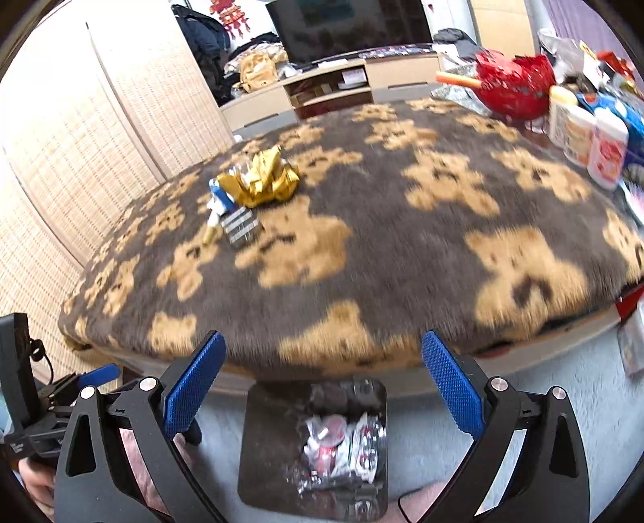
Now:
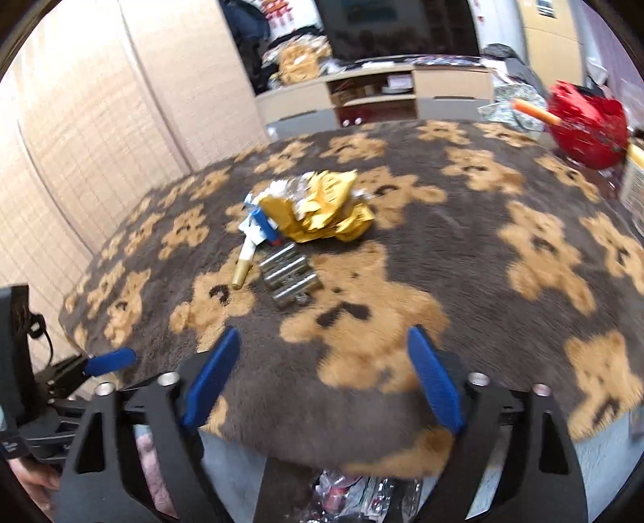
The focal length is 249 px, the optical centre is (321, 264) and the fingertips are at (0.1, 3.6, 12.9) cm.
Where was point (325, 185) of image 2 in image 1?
[262, 160]
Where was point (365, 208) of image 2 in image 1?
[291, 171]
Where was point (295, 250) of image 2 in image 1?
[246, 211]
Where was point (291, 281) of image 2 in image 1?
[242, 230]
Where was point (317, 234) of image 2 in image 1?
[261, 198]
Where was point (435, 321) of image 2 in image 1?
[342, 234]
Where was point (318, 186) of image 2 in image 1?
[258, 163]
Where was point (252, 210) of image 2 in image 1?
[214, 189]
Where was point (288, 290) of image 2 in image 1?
[240, 236]
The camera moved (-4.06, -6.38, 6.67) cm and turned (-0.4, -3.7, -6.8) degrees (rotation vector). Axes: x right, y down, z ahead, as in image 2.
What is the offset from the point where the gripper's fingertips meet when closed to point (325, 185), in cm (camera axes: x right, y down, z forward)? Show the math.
Same point in image 1: (262, 160)
Lens distortion: too large to triangulate
Depth by eye ~ 20.1 cm
Right of the camera ~ 0.3 cm
Down from the camera ~ -6.7 cm
Offset = (right, down, depth) - fingertips = (0.3, -6.7, 20.1) - (0.1, 3.6, 12.9) = (0.2, -10.3, 7.2) cm
Would the fingertips close on that exact spot? no
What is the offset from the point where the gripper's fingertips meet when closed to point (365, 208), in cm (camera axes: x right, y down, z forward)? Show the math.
Same point in image 1: (291, 171)
Lens distortion: small
Corrected for the turn = (291, 171) rotated by (0.4, 3.7, 6.8) degrees = (318, 167)
Shift in x = 318 - 365 = -47 px
Pixels from centre = 318 - 321 = -3 px
Depth = (focal length * move right - pixels from centre * move ahead) / shift = (249 * (-4.06) - (-3) * 6.67) / (-47) = (-1010.94 - (-20.01)) / (-47) = -990.93 / (-47) = 21.1 cm
Right of the camera ~ 3.8 cm
Down from the camera ~ -4.9 cm
Offset = (right, down, depth) - fingertips = (3.8, -4.9, 21.1) - (0.1, 3.6, 12.9) = (3.7, -8.5, 8.2) cm
Would the fingertips close on that exact spot? no
